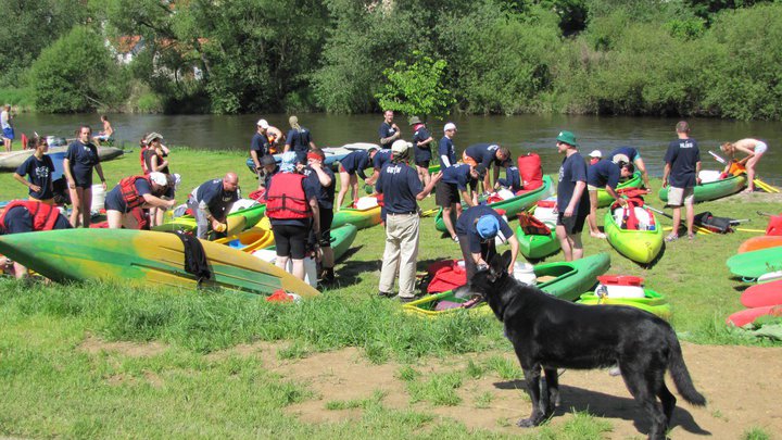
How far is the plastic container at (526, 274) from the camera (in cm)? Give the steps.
Opposite edges: (526, 261), (526, 284)
Actual size ≈ 26.3 cm
Apparent size = 284 − 261 = 23 px
Focal length ≈ 750 px
Depth = focal length × actual size / apparent size = 750 × 26.3 / 23 = 857.6 cm
